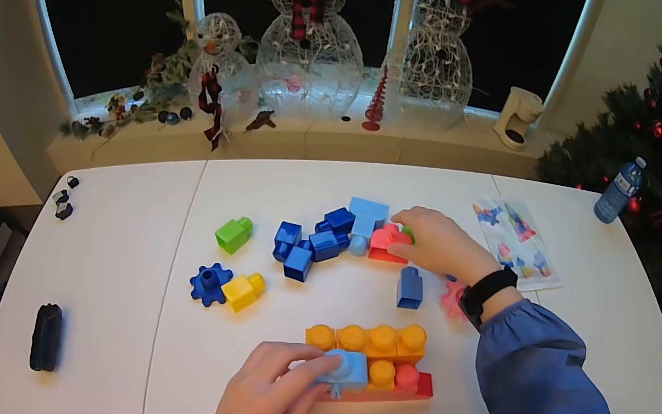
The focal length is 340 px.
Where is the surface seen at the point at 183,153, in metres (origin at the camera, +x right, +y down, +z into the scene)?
(-0.591, -0.228, 1.264)

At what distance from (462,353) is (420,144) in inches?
43.56

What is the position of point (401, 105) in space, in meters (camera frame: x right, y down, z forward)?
(0.284, -0.423, 1.328)

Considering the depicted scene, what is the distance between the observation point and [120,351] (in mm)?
372

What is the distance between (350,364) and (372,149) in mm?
1162

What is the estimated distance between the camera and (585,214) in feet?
2.049

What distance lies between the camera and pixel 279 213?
543 mm

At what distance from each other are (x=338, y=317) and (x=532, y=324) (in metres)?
0.255

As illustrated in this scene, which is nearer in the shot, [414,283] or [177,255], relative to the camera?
[414,283]

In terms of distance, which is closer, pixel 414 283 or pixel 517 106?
pixel 414 283

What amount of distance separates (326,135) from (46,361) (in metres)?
1.210

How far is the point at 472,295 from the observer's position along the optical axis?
0.327 meters

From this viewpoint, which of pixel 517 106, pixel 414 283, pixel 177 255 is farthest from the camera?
pixel 517 106

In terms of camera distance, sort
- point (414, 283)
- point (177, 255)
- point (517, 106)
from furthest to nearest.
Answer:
point (517, 106)
point (177, 255)
point (414, 283)

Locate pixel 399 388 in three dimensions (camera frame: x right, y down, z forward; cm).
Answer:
(7.3, 19.2, 31.9)

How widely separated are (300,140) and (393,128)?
38.4 centimetres

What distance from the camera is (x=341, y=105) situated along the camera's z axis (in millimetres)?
1352

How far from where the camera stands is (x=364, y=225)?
1.683 feet

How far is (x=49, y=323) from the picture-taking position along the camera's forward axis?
365 mm

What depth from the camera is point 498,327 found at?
0.944 ft

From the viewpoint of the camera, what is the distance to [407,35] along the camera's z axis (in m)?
1.248

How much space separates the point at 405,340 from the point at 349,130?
1.143 metres
